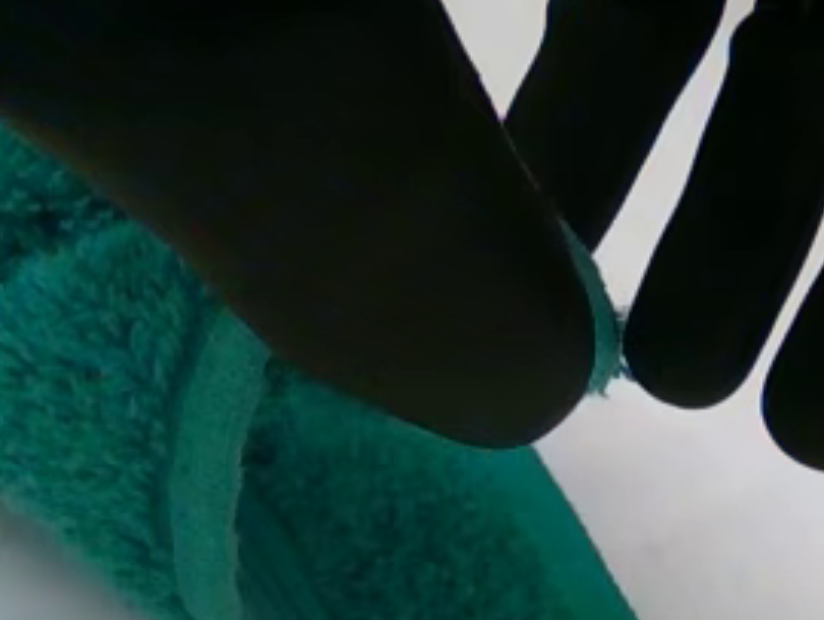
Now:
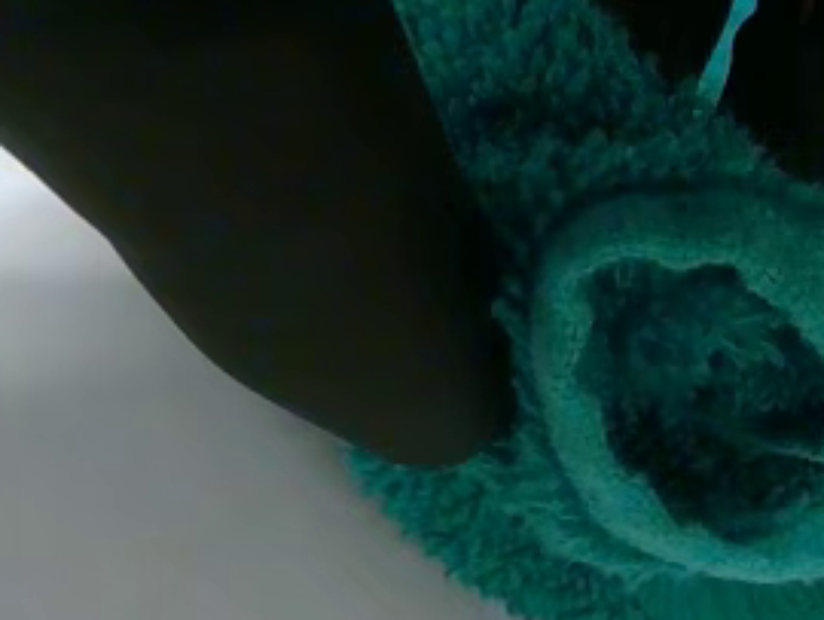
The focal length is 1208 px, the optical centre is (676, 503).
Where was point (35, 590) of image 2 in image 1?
out of view
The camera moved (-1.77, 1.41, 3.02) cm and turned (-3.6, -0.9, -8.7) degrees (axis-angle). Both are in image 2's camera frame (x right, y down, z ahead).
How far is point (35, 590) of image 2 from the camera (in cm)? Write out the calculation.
Same point in image 1: out of view, so can't triangulate
Depth by eye: about 12.3 cm
